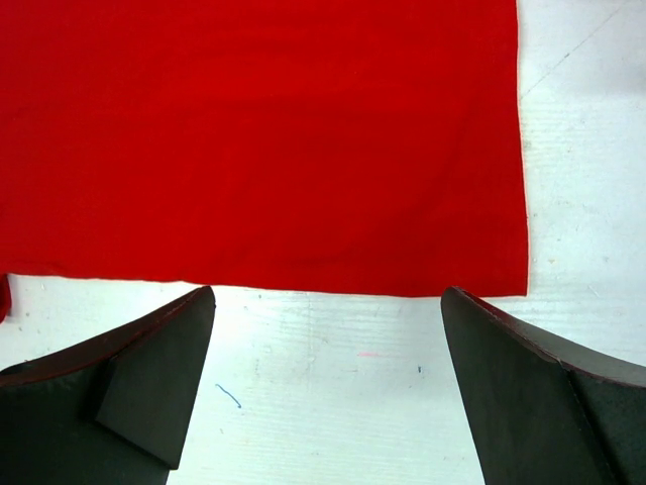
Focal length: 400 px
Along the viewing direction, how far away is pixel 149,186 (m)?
0.275 m

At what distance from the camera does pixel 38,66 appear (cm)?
28.1 cm

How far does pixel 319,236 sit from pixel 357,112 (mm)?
79 mm

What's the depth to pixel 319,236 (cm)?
25.2 cm

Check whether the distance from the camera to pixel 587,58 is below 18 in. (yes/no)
Yes

